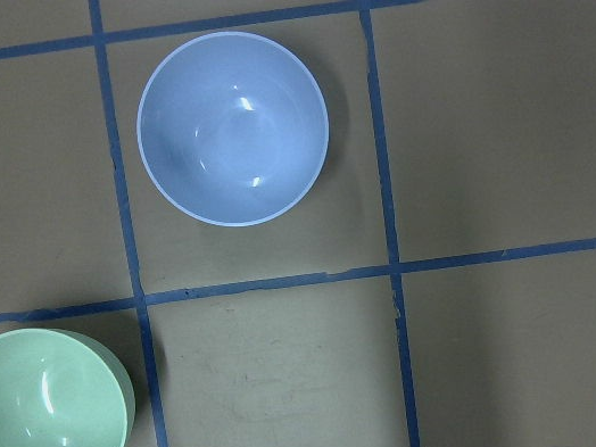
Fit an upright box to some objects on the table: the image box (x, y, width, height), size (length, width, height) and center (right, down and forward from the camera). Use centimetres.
blue bowl: [136, 32, 193, 194], [14.7, 14.5, 6.8], [-4.8, -7.2, 46.4] cm

